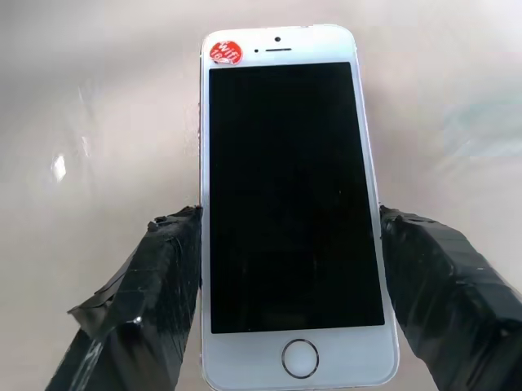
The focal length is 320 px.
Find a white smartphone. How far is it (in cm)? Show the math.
Position in the image: (289, 204)
Edges: (202, 213), (378, 203)
Span in the image = √((378 − 202)² + (213 − 203)²) = 176 px
Real span ≈ 5.4 cm
Depth = focal length × real span ÷ span in the image = 320 × 5.4 ÷ 176 = 9.8 cm
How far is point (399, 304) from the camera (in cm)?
8.4
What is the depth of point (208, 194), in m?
0.102
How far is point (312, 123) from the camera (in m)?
0.108
